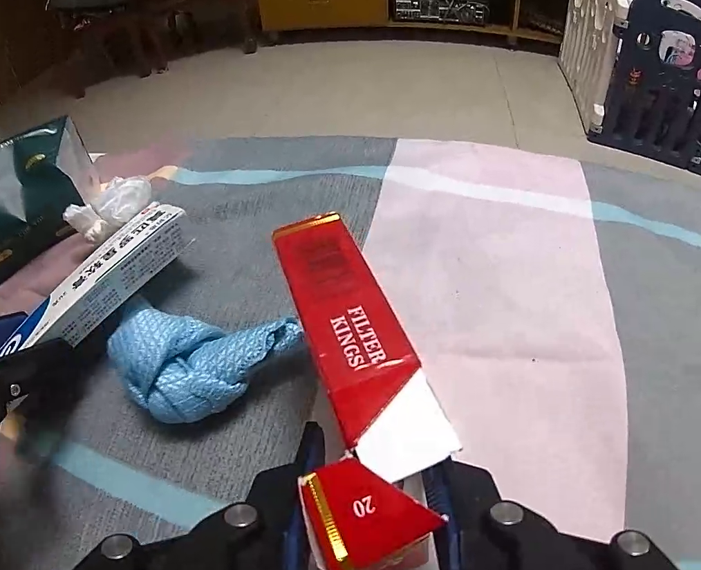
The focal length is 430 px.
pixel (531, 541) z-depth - 59 millimetres
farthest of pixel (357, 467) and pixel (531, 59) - pixel (531, 59)
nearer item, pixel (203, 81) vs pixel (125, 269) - pixel (125, 269)
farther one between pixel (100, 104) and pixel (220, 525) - pixel (100, 104)
